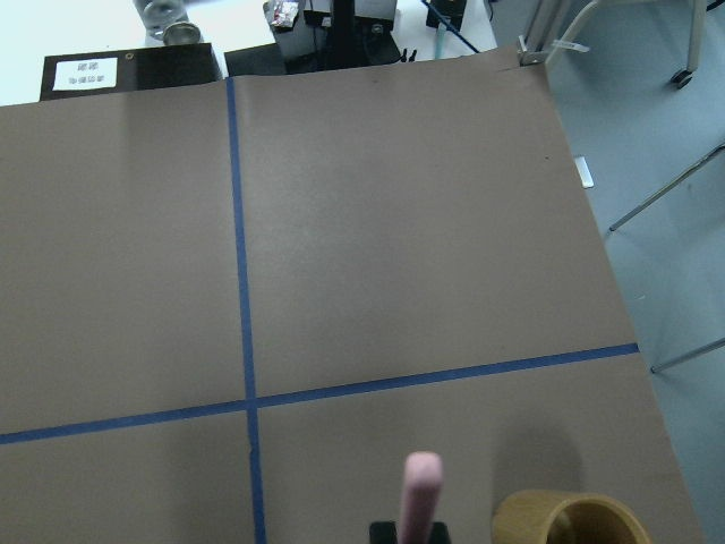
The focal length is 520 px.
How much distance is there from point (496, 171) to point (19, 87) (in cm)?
71.3

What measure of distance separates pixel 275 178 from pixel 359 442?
0.309 m

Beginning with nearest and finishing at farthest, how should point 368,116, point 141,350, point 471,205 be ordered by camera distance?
point 141,350 → point 471,205 → point 368,116

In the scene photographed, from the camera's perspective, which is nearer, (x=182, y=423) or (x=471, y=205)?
(x=182, y=423)

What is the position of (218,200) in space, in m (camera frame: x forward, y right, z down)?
(0.600, -0.167, -0.080)

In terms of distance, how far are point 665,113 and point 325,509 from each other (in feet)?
5.965

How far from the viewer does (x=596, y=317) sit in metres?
0.556

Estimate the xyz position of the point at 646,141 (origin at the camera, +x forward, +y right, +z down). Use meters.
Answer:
(1.723, 0.930, -0.426)

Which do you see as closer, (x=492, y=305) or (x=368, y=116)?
(x=492, y=305)

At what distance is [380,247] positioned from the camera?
582 millimetres

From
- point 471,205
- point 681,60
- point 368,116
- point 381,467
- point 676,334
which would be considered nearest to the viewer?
point 381,467

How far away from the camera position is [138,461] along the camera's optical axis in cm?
49.6

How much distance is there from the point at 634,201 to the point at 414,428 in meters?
1.433

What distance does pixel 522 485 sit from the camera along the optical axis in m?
0.495

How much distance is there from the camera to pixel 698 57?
1753 mm

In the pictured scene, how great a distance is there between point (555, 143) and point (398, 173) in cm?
19.7

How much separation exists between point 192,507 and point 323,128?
434 millimetres

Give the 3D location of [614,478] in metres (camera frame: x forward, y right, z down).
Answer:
(0.499, 0.239, 0.199)

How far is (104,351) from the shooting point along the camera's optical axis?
0.534m

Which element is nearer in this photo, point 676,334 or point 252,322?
point 252,322

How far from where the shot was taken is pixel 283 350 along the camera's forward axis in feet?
1.765

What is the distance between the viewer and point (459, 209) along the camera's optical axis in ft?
1.972

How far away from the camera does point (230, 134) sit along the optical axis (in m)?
0.632
